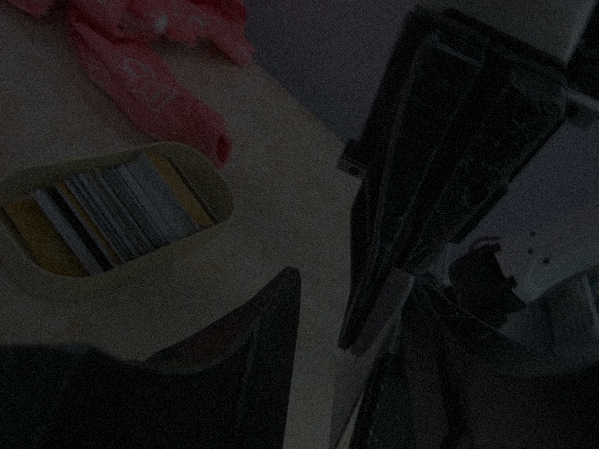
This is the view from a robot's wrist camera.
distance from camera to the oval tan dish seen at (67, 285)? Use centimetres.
27.4 cm
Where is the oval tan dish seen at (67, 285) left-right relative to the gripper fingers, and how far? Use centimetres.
left: 19.3 cm
